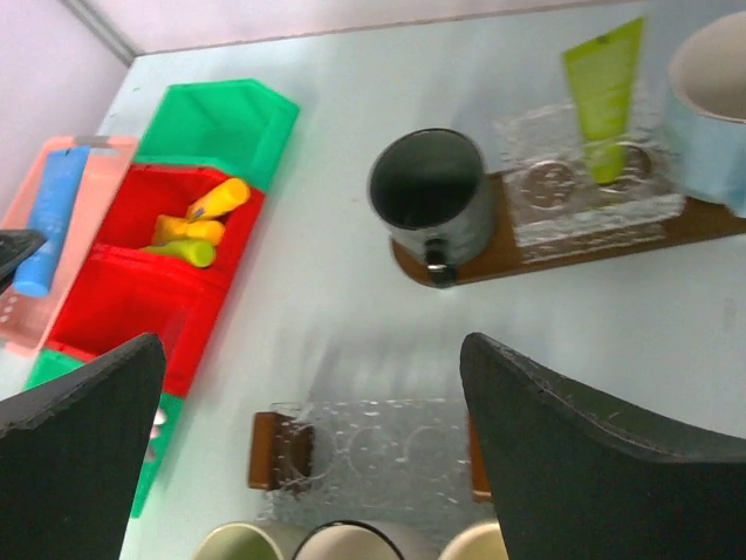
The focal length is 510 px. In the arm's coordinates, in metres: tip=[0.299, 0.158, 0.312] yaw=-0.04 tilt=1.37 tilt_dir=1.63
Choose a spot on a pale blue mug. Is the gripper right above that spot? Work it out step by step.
Pale blue mug: at (737, 106)
Spot straight below the gripper: (494, 457)
Gap right in the picture: about 0.208 m
Gap up in the picture: about 0.211 m
Picture right, in the arm's axes = (cos(yaw), sin(yaw)) = (cos(-0.04), sin(-0.04)) = (0.999, -0.040)
Picture up, in the arm's axes = (-sin(yaw), cos(yaw)) = (0.040, 0.999)
Move = gap right * picture right + gap up * picture up = 0.208 * (0.999, -0.040) + 0.211 * (0.040, 0.999) = (0.216, 0.202) m
Target = tip + move = (0.299, 0.158) + (0.216, 0.202) = (0.515, 0.360) m
Distance to move = sqrt(0.216^2 + 0.202^2) = 0.296 m
Lined up (within 0.02 m)? 0.296 >= 0.02, so no
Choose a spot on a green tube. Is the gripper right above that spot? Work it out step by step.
Green tube: at (603, 86)
Spot straight below the gripper: (494, 457)
Gap right in the picture: about 0.123 m
Gap up in the picture: about 0.200 m
Picture right, in the arm's axes = (cos(yaw), sin(yaw)) = (cos(-0.04), sin(-0.04)) = (0.999, -0.040)
Picture up, in the arm's axes = (-sin(yaw), cos(yaw)) = (0.040, 0.999)
Move = gap right * picture right + gap up * picture up = 0.123 * (0.999, -0.040) + 0.200 * (0.040, 0.999) = (0.131, 0.195) m
Target = tip + move = (0.299, 0.158) + (0.131, 0.195) = (0.430, 0.353) m
Distance to move = sqrt(0.131^2 + 0.195^2) = 0.235 m
Lined up (within 0.02 m)? 0.235 >= 0.02, so no
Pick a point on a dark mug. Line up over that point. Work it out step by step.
Dark mug: at (431, 186)
Spot straight below the gripper: (494, 457)
Gap right in the picture: about -0.010 m
Gap up in the picture: about 0.223 m
Picture right, in the arm's axes = (cos(yaw), sin(yaw)) = (cos(-0.04), sin(-0.04)) = (0.999, -0.040)
Picture up, in the arm's axes = (-sin(yaw), cos(yaw)) = (0.040, 0.999)
Move = gap right * picture right + gap up * picture up = -0.010 * (0.999, -0.040) + 0.223 * (0.040, 0.999) = (-0.001, 0.223) m
Target = tip + move = (0.299, 0.158) + (-0.001, 0.223) = (0.298, 0.381) m
Distance to move = sqrt((-0.001)^2 + 0.223^2) = 0.223 m
Already lined up (within 0.02 m)? 0.223 >= 0.02, so no
